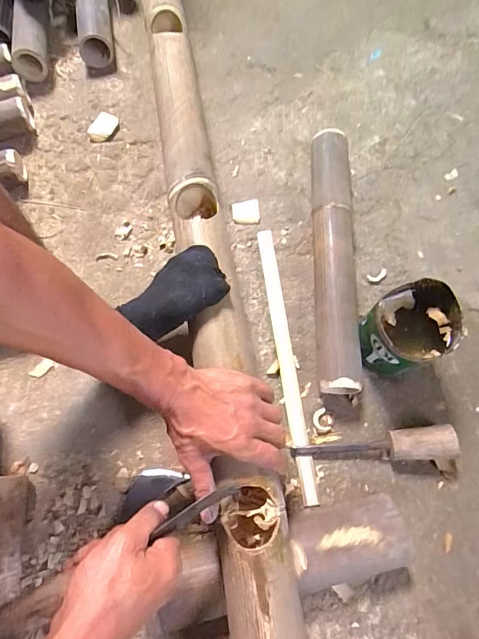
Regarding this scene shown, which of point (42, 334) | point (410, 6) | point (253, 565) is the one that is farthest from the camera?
point (410, 6)

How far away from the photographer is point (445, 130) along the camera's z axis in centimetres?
71.2

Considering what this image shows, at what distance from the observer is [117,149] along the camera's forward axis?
716 millimetres

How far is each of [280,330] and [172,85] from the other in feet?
1.425

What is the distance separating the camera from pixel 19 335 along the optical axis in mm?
305

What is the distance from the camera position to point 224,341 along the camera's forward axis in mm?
470

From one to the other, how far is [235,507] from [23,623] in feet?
0.670

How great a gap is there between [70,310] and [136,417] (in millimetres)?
275

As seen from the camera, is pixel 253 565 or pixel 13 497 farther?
pixel 13 497

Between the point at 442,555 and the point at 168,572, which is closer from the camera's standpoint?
the point at 168,572

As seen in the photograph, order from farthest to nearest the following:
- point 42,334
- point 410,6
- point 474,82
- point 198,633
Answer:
1. point 410,6
2. point 474,82
3. point 198,633
4. point 42,334

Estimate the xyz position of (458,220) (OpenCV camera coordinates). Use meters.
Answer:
(0.349, -0.158, 0.639)

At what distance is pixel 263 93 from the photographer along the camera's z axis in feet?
2.482

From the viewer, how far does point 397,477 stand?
1.694 feet

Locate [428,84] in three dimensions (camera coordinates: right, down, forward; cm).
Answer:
(35.2, -43.7, 74.5)

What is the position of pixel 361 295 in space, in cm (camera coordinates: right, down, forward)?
(18.5, -3.6, 60.2)

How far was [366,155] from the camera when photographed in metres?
0.699

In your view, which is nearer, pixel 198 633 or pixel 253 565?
pixel 253 565

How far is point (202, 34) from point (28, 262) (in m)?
0.766

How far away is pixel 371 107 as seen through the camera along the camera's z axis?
2.388ft

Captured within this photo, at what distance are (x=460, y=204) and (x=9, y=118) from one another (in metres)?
0.789

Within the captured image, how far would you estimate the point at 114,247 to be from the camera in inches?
25.09

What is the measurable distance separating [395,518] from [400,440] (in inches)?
3.64
